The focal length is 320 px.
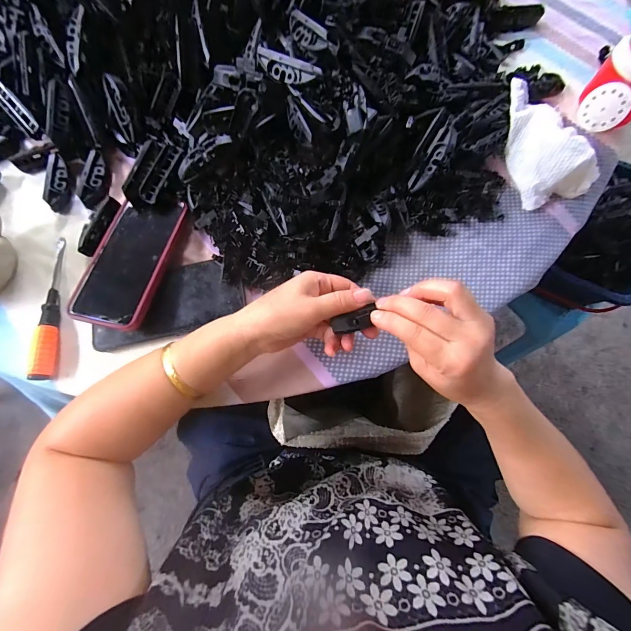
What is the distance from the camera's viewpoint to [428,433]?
480 mm

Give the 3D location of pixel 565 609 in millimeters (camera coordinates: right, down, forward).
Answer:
(177, 208, 224)

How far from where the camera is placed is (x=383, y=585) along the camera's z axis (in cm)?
24.1

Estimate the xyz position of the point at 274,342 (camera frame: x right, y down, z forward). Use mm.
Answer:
(-36, 24, 277)

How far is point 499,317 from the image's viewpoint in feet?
3.434

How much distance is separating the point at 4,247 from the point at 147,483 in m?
0.899

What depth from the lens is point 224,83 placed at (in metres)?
0.329

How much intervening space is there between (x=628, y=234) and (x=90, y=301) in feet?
2.556

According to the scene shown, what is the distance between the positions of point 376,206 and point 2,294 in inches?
16.97

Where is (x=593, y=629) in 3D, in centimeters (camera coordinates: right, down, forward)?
(18.7, 21.2, 21.3)

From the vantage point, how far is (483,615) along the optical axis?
0.738 feet

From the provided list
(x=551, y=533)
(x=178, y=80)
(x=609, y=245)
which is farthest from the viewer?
(x=609, y=245)

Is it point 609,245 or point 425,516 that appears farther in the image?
point 609,245

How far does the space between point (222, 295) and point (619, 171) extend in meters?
0.723

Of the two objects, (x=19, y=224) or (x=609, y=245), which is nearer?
(x=19, y=224)

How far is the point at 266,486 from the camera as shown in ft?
1.169

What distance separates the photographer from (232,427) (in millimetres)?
548

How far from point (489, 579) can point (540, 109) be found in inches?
17.39

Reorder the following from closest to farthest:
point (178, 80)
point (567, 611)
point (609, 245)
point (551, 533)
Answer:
point (567, 611), point (551, 533), point (178, 80), point (609, 245)

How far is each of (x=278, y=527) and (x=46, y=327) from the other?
12.29 inches

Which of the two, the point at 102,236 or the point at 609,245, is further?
the point at 609,245

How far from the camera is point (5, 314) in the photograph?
354mm

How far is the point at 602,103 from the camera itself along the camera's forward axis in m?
0.336
